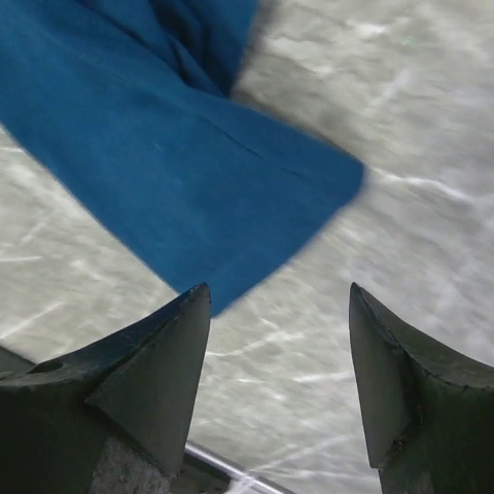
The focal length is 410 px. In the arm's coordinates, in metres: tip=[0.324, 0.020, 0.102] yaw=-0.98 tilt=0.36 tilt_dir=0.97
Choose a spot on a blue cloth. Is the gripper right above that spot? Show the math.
Blue cloth: at (109, 87)
Spot straight below the gripper: (304, 201)
Offset right in the picture ≈ -0.098 m
Offset up in the picture ≈ 0.057 m
Picture right, in the arm's axes = (cos(yaw), sin(yaw)) = (cos(-0.98), sin(-0.98)) = (0.557, -0.830)
Picture up, in the arm's axes = (-sin(yaw), cos(yaw)) = (0.830, 0.557)
Move = offset right * picture right + offset up * picture up = -0.098 * (0.557, -0.830) + 0.057 * (0.830, 0.557) = (-0.007, 0.113) m
New position = tip + move = (0.324, 0.020) + (-0.007, 0.113) = (0.317, 0.133) m
Length of the move = sqrt((-0.007)^2 + 0.113^2) = 0.113 m
Lined up (within 0.02 m)? 0.113 >= 0.02, so no
